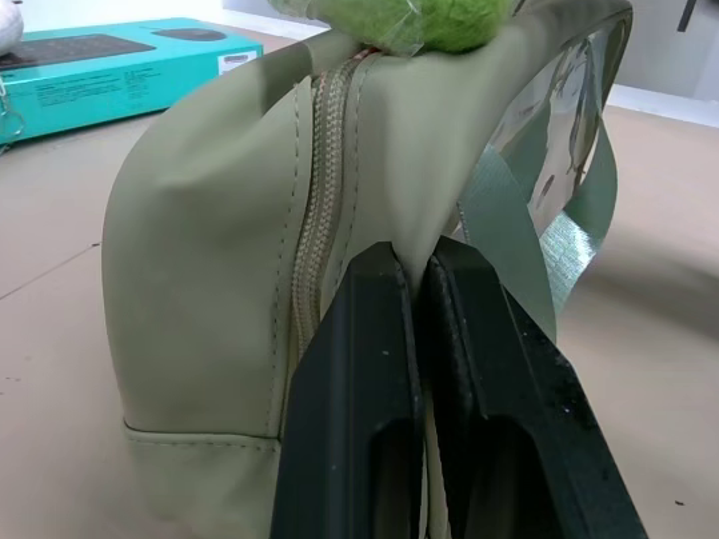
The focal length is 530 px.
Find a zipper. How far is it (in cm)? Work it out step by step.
Position in the image: (331, 88)
Edges: (296, 337), (339, 66)
Size in the image = sqrt((339 - 296)**2 + (337 - 66)**2) = 274 px
Real size ~ 5.9 cm
Depth = focal length * real size / size in the image = 530 * 5.9 / 274 = 11.4 cm
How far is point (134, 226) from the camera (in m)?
0.11
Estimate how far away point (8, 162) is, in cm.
38.1
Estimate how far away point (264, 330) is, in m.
0.12
